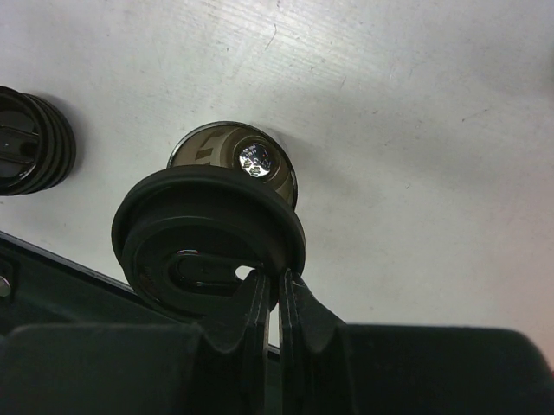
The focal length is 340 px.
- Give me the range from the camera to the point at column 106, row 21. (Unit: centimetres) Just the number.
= 28.5
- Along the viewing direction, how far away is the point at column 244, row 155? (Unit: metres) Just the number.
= 0.305
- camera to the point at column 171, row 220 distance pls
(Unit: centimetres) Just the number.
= 13.2
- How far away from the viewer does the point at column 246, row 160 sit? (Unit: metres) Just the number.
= 0.306
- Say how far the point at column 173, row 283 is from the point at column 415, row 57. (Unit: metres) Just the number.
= 0.245
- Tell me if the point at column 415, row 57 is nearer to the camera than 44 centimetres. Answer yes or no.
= Yes
